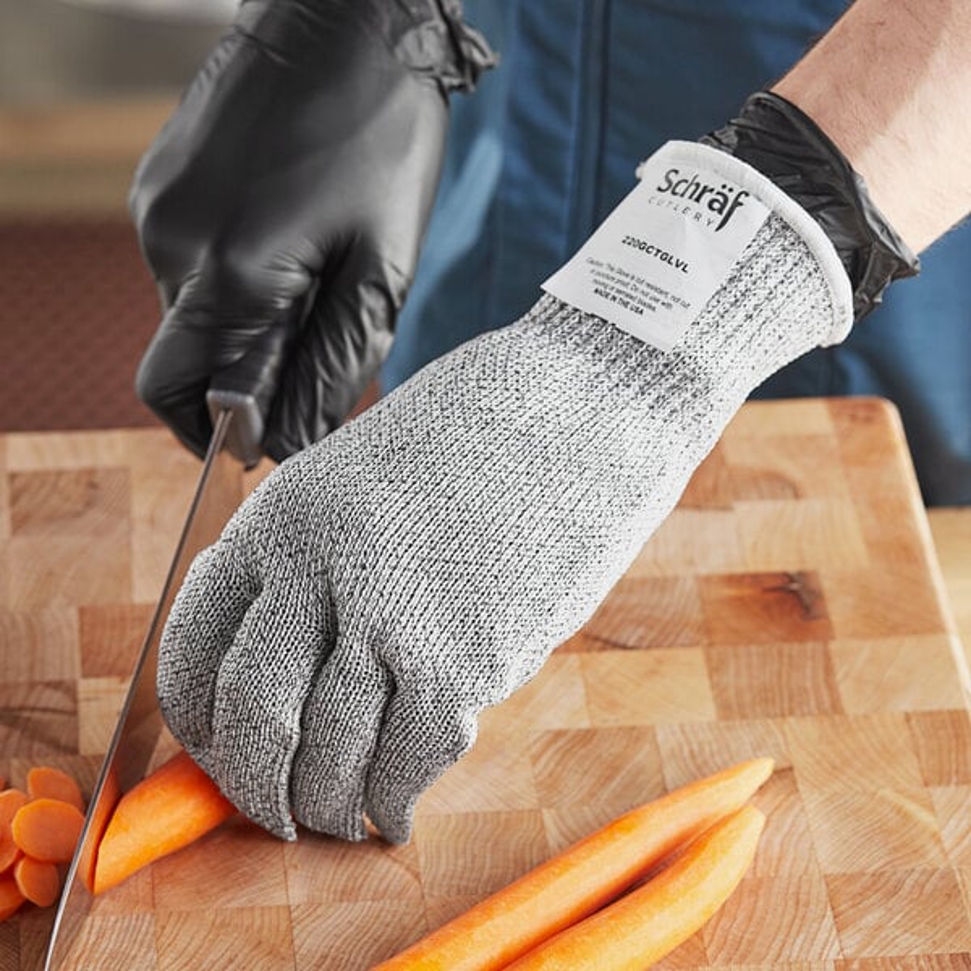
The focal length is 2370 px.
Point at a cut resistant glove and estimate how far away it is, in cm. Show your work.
Location: (465, 531)
Endpoints: (203, 764), (814, 225)
Apparent size = √((814 − 203)² + (764 − 225)²) = 815 px
True size ≈ 21.2 cm
Depth = focal length × true size / apparent size = 2370 × 21.2 / 815 = 61.6 cm
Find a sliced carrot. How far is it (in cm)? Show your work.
Location: (159, 819)
Endpoints: (94, 874), (209, 779)
Apparent size = √((209 − 94)² + (874 − 779)²) = 149 px
True size ≈ 4.1 cm
Depth = focal length × true size / apparent size = 2370 × 4.1 / 149 = 65.2 cm
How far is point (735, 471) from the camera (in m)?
0.773
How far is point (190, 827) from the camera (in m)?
0.646
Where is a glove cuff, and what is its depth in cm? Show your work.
Location: (819, 191)
Endpoints: (745, 102), (895, 279)
Apparent size = √((895 − 745)² + (279 − 102)²) = 232 px
True size ≈ 6.2 cm
Depth = focal length × true size / apparent size = 2370 × 6.2 / 232 = 63.3 cm
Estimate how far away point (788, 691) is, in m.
0.701
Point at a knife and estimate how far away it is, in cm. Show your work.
Location: (141, 690)
Endpoints: (49, 966), (248, 379)
Apparent size = √((248 − 49)² + (966 − 379)²) = 620 px
True size ≈ 17.3 cm
Depth = focal length × true size / apparent size = 2370 × 17.3 / 620 = 66.1 cm
